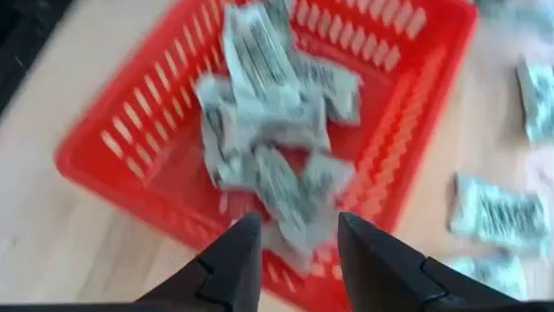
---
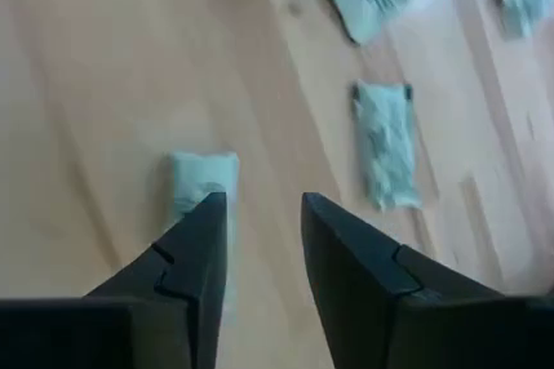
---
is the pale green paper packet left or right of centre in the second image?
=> right
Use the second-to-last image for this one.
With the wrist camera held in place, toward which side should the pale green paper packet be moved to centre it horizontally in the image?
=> left
